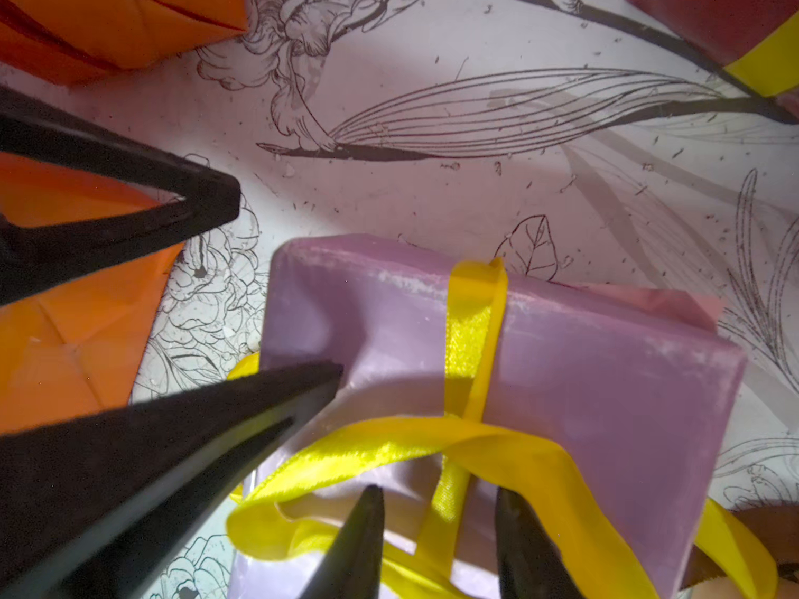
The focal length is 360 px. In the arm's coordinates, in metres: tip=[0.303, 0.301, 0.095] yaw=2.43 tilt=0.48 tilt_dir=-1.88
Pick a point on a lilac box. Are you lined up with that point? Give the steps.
Lilac box: at (598, 365)
Spot straight below the gripper: (442, 499)
Error right in the image ≈ 0.040 m
Error up in the image ≈ 0.036 m
Image right, in the arm's axes = (cos(yaw), sin(yaw)) = (cos(2.43), sin(2.43)) = (-0.757, 0.653)
Image up, in the arm's axes = (-sin(yaw), cos(yaw)) = (-0.653, -0.757)
Move = error right * image right + error up * image up = 0.040 * (-0.757, 0.653) + 0.036 * (-0.653, -0.757) = (-0.054, -0.001) m
Target = tip + move = (0.303, 0.301) + (-0.054, -0.001) = (0.249, 0.300) m
Distance to move = sqrt((-0.054)^2 + (-0.001)^2) = 0.054 m
Lined up (within 0.02 m)? 0.054 >= 0.02, so no
